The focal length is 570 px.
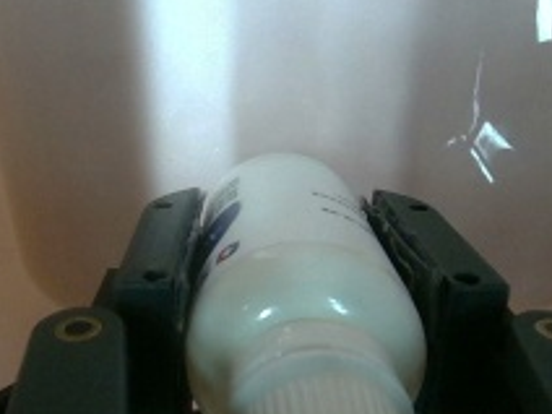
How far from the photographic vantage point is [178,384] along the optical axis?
78mm

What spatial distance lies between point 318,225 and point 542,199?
80 millimetres

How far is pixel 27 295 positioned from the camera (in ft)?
0.471

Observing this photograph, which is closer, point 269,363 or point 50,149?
point 269,363

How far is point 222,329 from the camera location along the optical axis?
2.83 inches

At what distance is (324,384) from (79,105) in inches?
3.55

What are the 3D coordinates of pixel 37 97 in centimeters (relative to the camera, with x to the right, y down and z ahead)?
(-5.4, -2.5, 12.4)

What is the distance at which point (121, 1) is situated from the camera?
4.54 inches

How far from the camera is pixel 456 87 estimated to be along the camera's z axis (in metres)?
0.125

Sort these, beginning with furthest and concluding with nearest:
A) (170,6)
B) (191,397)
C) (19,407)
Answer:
(170,6), (191,397), (19,407)

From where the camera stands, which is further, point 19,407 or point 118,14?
point 118,14

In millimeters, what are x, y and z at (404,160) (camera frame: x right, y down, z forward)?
(29, -11, 133)

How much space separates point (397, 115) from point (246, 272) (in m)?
0.068

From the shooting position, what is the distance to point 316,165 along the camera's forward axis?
11.4 centimetres

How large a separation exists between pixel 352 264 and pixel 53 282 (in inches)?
3.92

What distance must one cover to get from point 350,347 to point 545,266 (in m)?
0.098

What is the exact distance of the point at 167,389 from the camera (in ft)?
0.253

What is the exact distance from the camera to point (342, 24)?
119mm

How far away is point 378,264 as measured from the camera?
0.078m

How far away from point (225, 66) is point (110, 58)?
0.025 meters

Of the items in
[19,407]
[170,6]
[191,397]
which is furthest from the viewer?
[170,6]

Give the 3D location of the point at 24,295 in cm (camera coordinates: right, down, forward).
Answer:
(-6.6, 2.3, 14.3)
